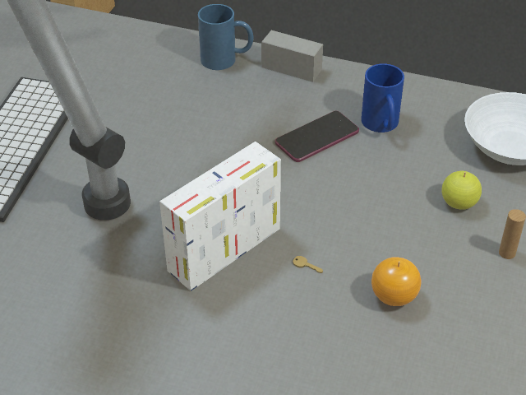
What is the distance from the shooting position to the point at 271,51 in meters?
1.822

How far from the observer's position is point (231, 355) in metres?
1.368

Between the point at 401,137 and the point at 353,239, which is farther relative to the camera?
the point at 401,137

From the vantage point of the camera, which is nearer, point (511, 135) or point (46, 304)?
point (46, 304)

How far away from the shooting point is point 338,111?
1.750 metres

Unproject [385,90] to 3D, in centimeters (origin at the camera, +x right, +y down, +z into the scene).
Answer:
(21.4, -18.5, 165.4)

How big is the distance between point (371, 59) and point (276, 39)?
134.0 cm

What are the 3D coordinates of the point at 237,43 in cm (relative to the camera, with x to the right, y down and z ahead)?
(-5.1, -31.2, 192.0)

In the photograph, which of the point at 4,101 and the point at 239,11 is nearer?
the point at 4,101

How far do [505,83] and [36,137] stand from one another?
1790mm

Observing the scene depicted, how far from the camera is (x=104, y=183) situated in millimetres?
1524

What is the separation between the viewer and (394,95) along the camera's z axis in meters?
1.666

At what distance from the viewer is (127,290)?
57.35 inches

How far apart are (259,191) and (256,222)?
0.063 meters

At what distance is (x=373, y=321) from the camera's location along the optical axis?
1.412 m

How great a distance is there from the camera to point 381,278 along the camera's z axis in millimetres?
1397

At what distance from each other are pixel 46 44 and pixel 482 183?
77.3cm
